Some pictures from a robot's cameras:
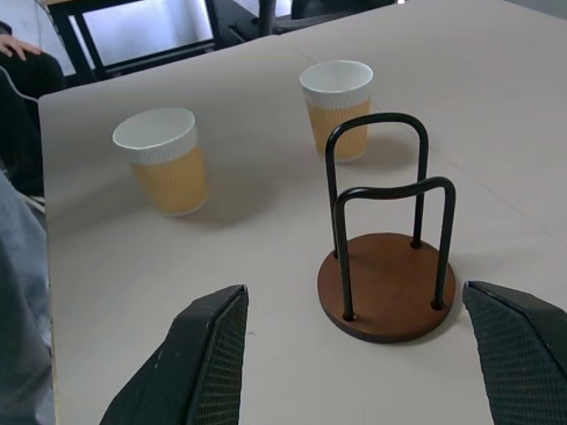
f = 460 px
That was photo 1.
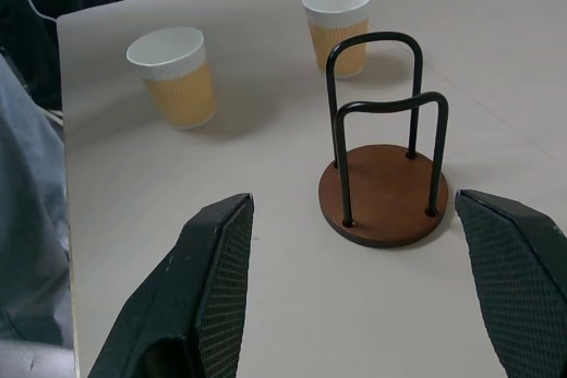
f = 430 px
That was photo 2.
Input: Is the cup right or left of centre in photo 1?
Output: Left
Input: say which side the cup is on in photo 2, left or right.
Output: Left
